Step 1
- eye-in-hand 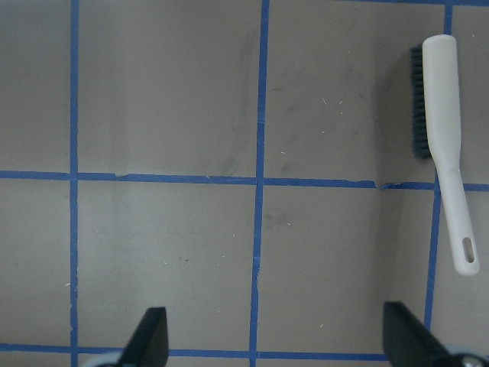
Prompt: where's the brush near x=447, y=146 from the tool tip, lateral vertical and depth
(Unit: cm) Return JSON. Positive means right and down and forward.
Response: {"right_cm": 21.9, "down_cm": -7.6, "forward_cm": 26.1}

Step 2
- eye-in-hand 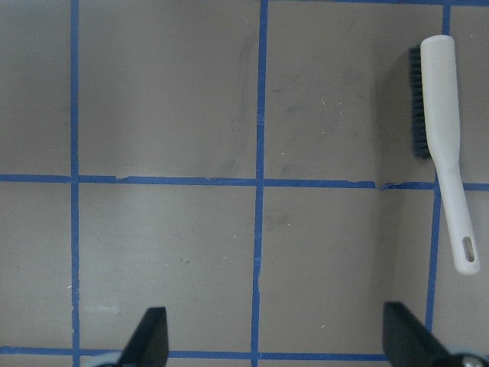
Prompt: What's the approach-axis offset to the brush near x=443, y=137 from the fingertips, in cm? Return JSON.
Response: {"value_cm": 26.4}

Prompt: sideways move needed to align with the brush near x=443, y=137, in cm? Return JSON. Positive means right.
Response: {"right_cm": 21.5}

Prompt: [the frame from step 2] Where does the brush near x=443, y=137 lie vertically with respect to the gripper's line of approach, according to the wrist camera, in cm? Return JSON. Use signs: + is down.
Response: {"down_cm": -8.6}

